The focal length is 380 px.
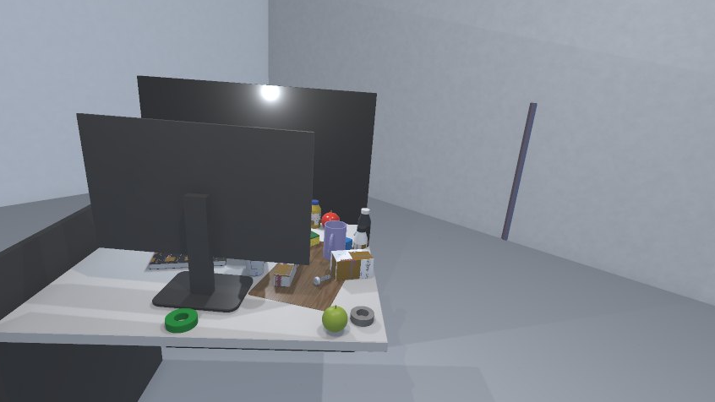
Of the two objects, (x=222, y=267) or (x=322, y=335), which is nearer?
(x=322, y=335)

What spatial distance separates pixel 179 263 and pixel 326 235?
0.449 meters

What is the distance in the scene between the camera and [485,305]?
93.76 inches

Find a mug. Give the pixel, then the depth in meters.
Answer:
(334, 237), 1.218 meters

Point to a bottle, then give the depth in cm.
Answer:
(315,214), 147.2 cm

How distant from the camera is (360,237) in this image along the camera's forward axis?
1.192 metres

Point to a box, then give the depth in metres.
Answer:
[351, 264], 1.121 metres

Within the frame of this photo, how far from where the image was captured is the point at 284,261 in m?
0.978

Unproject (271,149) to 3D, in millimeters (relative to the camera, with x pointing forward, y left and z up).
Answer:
(888, 202, 121)

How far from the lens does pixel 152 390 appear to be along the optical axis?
1.572m

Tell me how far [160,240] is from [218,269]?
21.4cm

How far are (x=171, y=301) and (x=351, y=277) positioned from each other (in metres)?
0.488

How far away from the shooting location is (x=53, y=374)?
102.9cm

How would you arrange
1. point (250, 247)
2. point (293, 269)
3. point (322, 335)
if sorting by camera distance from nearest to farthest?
point (322, 335)
point (250, 247)
point (293, 269)

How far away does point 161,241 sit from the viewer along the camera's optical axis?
3.194 ft

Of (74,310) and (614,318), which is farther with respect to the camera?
(614,318)

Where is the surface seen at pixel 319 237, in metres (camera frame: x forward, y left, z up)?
(1.412, 0.142, -0.139)

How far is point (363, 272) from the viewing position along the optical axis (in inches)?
44.96

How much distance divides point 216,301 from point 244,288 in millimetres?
88

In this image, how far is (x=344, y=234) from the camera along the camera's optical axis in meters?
1.232

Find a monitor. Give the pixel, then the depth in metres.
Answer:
[199,198], 0.905 metres
